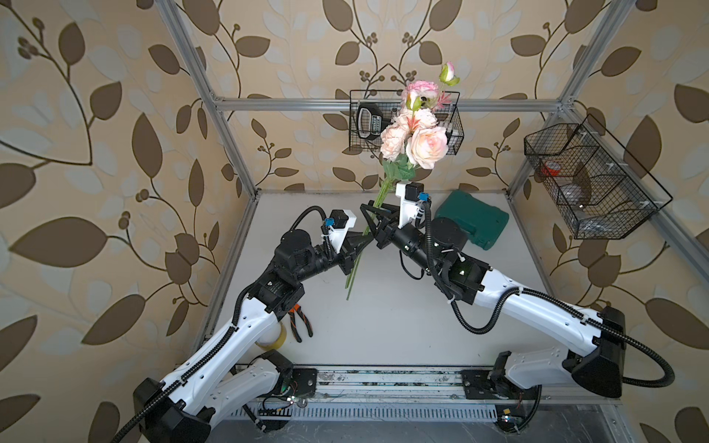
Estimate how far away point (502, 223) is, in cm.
107.2
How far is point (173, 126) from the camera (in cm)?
78.0
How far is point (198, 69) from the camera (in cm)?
84.6
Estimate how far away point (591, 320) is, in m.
0.42
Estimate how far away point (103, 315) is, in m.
0.57
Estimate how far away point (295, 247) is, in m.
0.50
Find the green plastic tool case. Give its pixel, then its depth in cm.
(492, 222), 105.1 cm
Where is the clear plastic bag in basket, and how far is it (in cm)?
(572, 194), 81.1 cm
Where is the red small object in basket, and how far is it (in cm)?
(544, 169), 83.4 cm
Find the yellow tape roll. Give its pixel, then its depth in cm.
(278, 343), 80.5 cm
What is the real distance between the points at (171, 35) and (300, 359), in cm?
101.3
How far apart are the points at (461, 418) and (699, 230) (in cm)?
67.8
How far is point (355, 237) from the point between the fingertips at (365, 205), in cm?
7.8
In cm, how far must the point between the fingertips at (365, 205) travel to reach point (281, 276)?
23.7
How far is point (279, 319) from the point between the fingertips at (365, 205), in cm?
29.5
